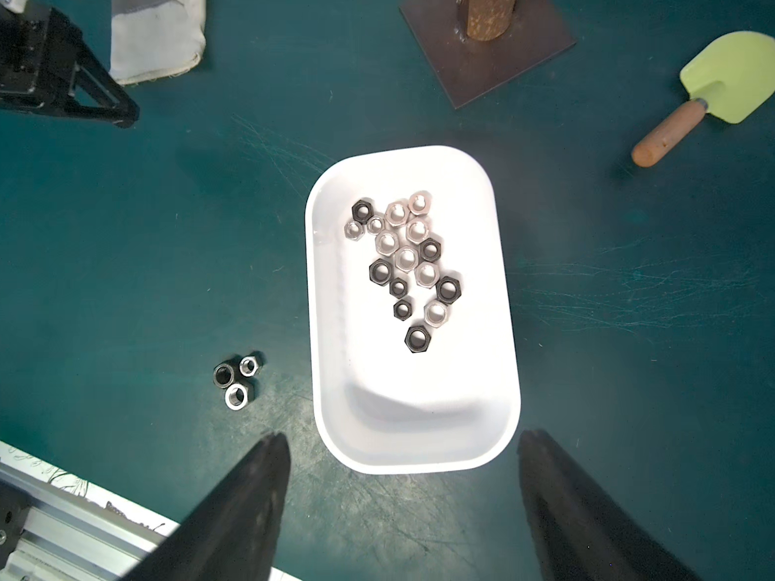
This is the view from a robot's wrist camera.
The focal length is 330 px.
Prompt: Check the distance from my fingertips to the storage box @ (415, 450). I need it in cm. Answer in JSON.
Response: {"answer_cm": 20.5}

